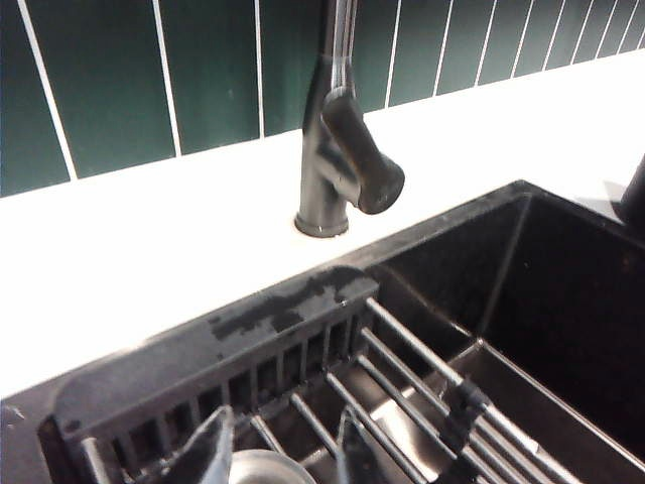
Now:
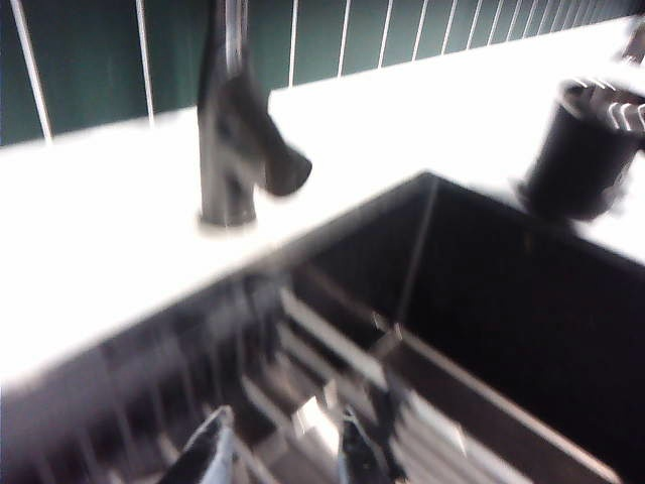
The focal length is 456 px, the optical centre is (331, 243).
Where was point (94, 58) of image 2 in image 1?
[219, 84]
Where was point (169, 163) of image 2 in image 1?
[274, 175]
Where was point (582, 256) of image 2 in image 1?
out of view
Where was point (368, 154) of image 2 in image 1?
[459, 170]
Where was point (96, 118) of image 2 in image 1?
[217, 134]
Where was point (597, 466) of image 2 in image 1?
out of view
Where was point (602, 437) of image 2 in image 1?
out of view
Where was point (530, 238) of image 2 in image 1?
[629, 262]
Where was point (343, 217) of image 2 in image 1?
[429, 230]
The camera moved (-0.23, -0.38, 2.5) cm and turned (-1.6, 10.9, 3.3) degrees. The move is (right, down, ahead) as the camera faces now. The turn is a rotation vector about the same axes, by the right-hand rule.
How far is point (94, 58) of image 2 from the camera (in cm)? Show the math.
Match in image 1: (219, 84)
Lens distortion: small
Corrected for the turn = (219, 84) rotated by (1.6, -10.9, -3.3) degrees = (109, 67)
Parallax in x = 109 - 94 = 15 px
Pixels from centre = 109 - 331 = -222 px
Depth = (focal length * move right - pixels from centre * move ahead) / parallax = (456 * (-0.23) - (-222) * 2.5) / 15 = (-104.88 - (-555)) / 15 = 450.12 / 15 = 30.0 cm
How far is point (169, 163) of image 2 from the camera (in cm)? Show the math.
Match in image 1: (274, 175)
Lens distortion: small
Corrected for the turn = (274, 175) rotated by (1.6, -10.9, -3.3) degrees = (178, 165)
Parallax in x = 178 - 169 = 9 px, too small to triangulate
Depth ~ 38.2 cm
